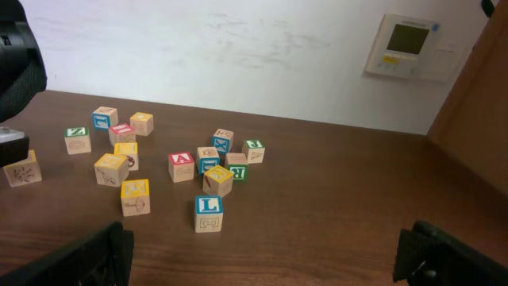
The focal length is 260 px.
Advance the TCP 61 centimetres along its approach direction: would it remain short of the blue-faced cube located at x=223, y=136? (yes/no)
No.
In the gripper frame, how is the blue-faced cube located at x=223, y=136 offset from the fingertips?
5.2 centimetres to the left, 10.7 centimetres down, 34.2 centimetres forward.
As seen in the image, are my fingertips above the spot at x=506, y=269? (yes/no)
Yes.
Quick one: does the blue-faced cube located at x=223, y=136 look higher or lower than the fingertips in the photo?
Higher.
